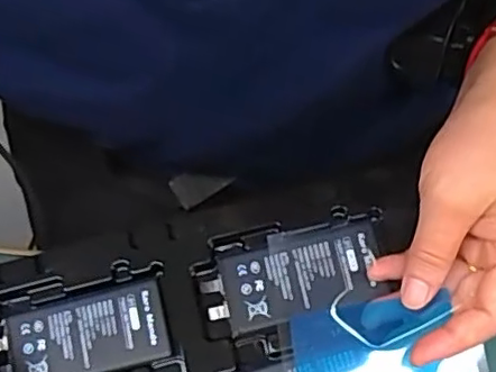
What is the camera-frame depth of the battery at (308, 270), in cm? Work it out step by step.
Edge pixels: (222, 289), (379, 247)
Real size parallel to the image plane ≈ 8.6 cm
Size in pixels = √((379 - 222)² + (289 - 247)²) = 163 px
Focal length ≈ 670 px
Distance from the camera = focal length · real size / size in pixels = 670 · 8.6 / 163 = 35.3 cm
